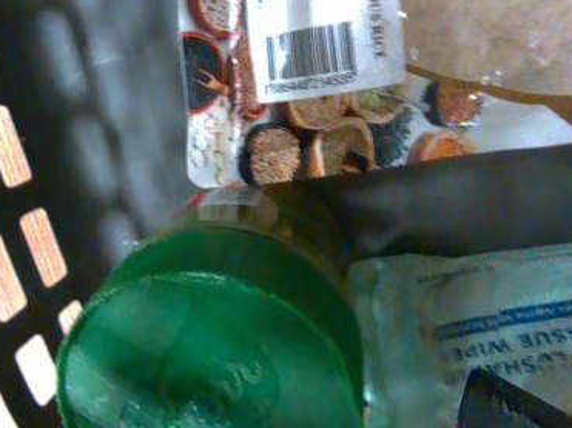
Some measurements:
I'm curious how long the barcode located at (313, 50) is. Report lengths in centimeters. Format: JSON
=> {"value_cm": 2.1}
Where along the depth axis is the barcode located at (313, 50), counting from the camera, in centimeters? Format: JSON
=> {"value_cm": 12.1}
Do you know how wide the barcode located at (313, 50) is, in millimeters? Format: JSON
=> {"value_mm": 11}
